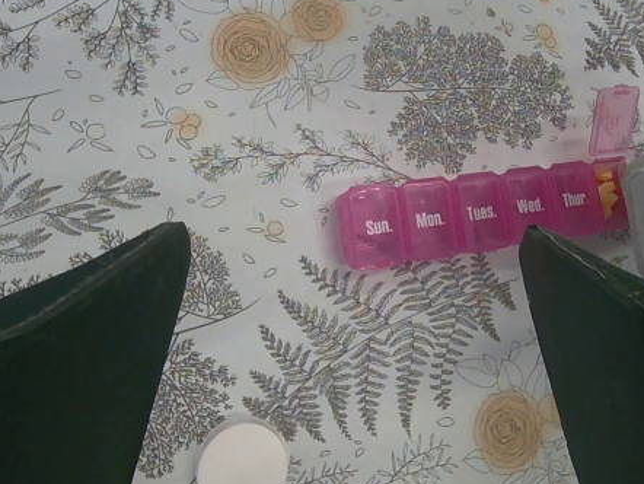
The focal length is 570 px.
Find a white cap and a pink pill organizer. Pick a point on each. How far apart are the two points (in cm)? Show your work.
White cap: at (244, 459), depth ~ 24.5 cm
Pink pill organizer: at (424, 219), depth ~ 27.6 cm
Offset across the image ~ 13.0 cm
Depth offset = 27.6 - 24.5 = 3.1 cm
Total distance = sqrt(offset across the image**2 + depth offset**2) = sqrt(13.0**2 + 3.1**2) = 13.4 cm
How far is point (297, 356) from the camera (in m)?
0.270
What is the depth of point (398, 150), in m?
0.305
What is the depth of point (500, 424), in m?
0.292
